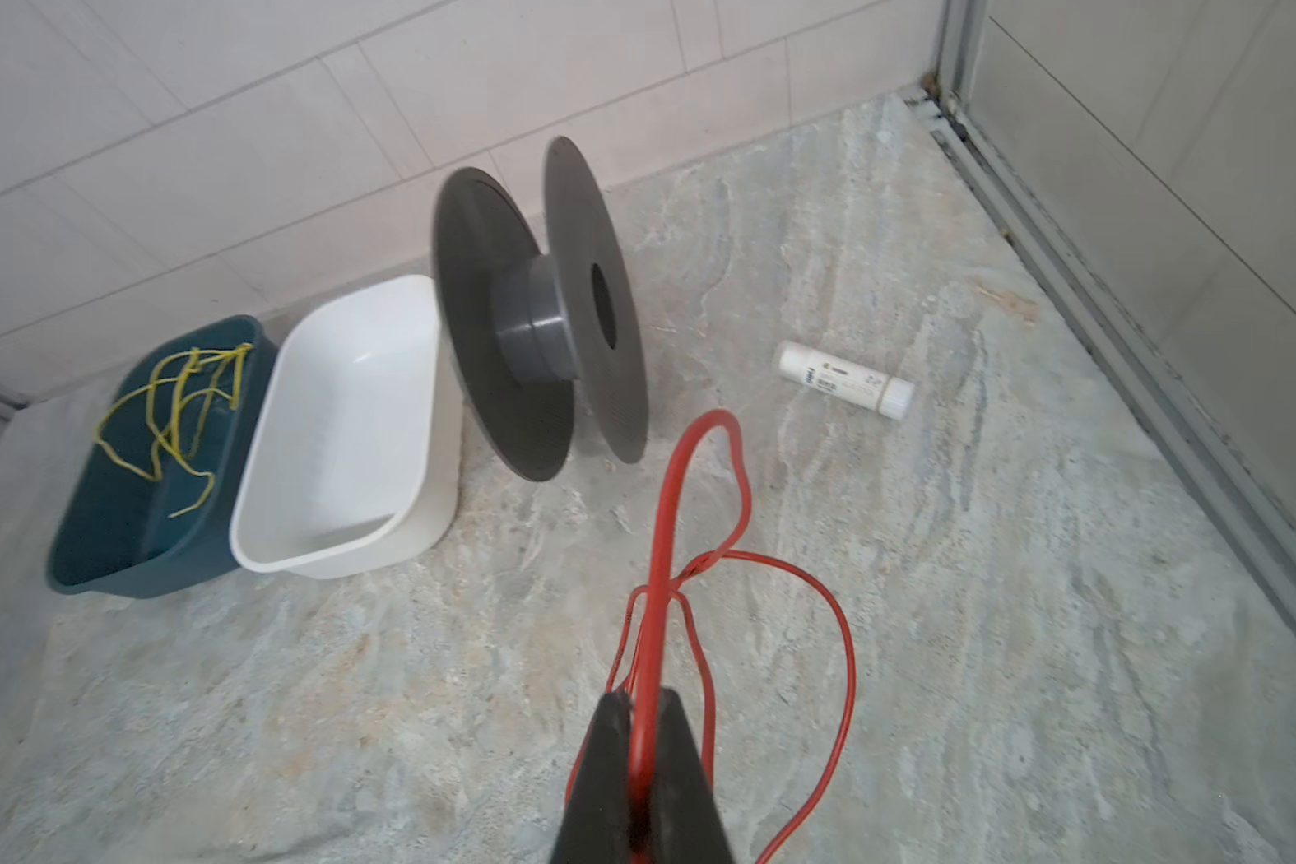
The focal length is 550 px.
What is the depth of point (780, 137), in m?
0.561
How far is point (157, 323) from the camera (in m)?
0.683
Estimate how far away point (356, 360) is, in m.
0.559
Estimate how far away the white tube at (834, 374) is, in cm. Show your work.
Real span ≈ 9.5 cm
Opposite edges: (776, 353), (910, 403)
Apparent span = √((910 − 776)² + (403 − 353)²) = 143 px
Depth = focal length × real span ÷ apparent span = 550 × 9.5 ÷ 143 = 36.5 cm
